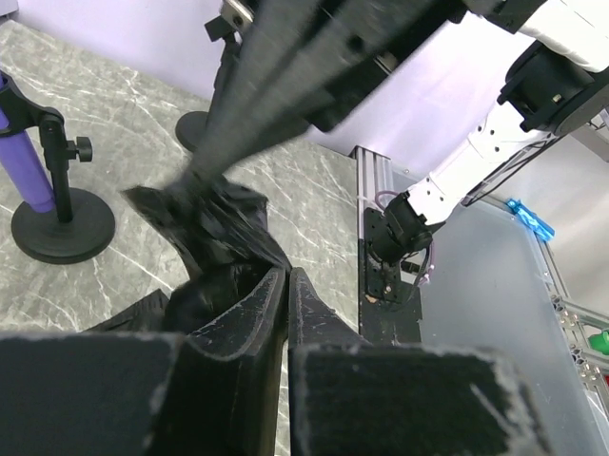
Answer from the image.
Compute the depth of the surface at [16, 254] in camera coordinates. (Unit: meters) Roughly 0.446 m from the viewpoint.
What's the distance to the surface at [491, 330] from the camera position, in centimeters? 70.6 cm from the camera.
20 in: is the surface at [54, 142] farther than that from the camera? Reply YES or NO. NO.
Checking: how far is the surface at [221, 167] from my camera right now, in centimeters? Estimated at 13.9 cm.
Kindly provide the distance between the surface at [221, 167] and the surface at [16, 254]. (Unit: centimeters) It comes to 44.5 cm.
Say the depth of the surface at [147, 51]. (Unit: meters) Approximately 0.727 m.
